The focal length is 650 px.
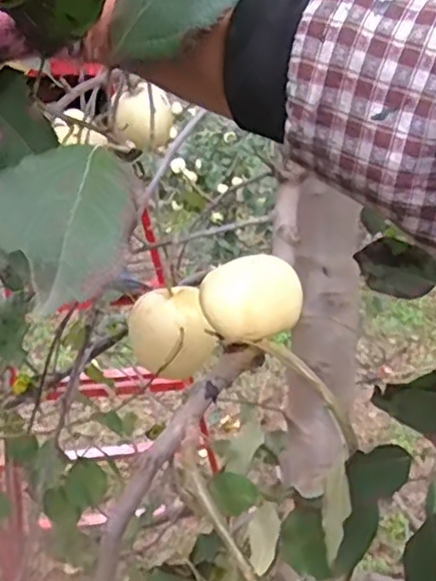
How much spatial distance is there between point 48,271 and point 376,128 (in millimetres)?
154

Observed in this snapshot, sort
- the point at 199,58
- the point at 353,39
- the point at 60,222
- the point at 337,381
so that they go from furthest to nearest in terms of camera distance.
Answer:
1. the point at 337,381
2. the point at 199,58
3. the point at 353,39
4. the point at 60,222

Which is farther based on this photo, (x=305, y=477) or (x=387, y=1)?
(x=305, y=477)

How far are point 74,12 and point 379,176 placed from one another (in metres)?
0.147

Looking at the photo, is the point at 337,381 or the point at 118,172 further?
the point at 337,381

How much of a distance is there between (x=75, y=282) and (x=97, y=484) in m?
0.636

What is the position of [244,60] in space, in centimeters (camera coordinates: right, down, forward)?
(1.2, -10.3, 29.1)

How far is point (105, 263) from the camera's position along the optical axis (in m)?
0.200

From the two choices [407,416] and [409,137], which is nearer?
[409,137]

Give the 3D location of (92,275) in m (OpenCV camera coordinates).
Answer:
(-0.037, -0.004, 0.196)

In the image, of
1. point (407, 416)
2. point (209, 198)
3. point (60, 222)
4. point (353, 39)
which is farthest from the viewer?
point (209, 198)

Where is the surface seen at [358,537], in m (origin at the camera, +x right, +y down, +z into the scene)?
(0.096, 0.168, 0.440)

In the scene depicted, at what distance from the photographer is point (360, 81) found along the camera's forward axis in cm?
26.6

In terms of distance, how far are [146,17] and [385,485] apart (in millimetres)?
326

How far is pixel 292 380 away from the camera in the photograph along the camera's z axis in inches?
33.97

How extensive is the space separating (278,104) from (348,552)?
308mm

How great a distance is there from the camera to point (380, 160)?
27.6 centimetres

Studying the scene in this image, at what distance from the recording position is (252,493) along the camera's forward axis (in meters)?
0.553

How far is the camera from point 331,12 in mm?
265

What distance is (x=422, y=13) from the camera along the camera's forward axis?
0.256 metres

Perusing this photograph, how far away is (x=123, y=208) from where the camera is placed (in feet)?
0.717

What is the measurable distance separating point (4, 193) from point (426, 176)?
0.170m

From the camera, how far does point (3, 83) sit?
33.6 centimetres
